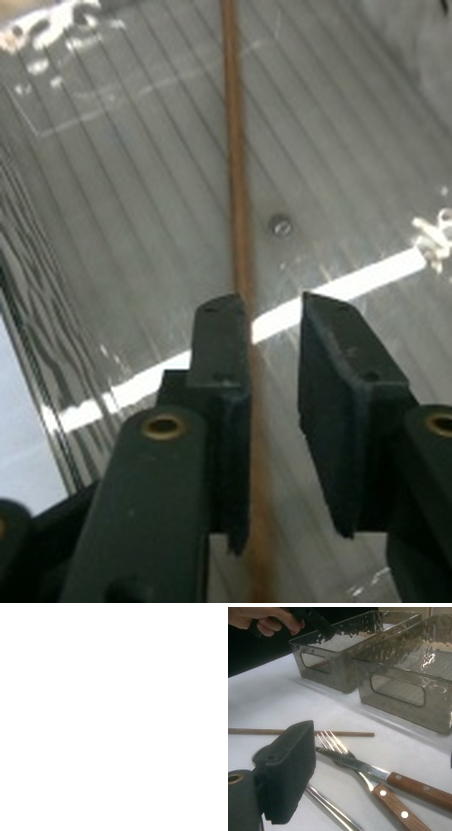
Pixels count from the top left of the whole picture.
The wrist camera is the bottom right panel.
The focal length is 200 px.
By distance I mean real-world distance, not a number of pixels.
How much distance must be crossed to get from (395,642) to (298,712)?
0.676 feet

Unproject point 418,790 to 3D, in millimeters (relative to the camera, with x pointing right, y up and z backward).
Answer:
(72, -66, -178)

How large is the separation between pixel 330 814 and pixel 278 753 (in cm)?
14.7

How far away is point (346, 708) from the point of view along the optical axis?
1.075ft

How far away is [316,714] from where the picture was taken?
1.086ft

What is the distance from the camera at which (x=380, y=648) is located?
325 millimetres

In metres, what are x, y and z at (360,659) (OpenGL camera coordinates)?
(0.029, 0.080, -0.274)

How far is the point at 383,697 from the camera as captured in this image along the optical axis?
281 mm

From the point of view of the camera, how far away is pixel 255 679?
0.485 metres

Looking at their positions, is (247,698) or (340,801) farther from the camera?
(247,698)

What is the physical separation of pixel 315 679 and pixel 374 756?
23.3cm

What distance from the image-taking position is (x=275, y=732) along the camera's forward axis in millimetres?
308

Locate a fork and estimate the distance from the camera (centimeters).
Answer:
[391, 803], 17.3 centimeters

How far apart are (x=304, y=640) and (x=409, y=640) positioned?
0.704 ft

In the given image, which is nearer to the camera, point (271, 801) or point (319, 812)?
point (271, 801)

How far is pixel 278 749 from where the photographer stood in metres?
0.072

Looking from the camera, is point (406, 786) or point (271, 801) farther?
point (406, 786)

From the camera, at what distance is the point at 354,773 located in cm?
22.4
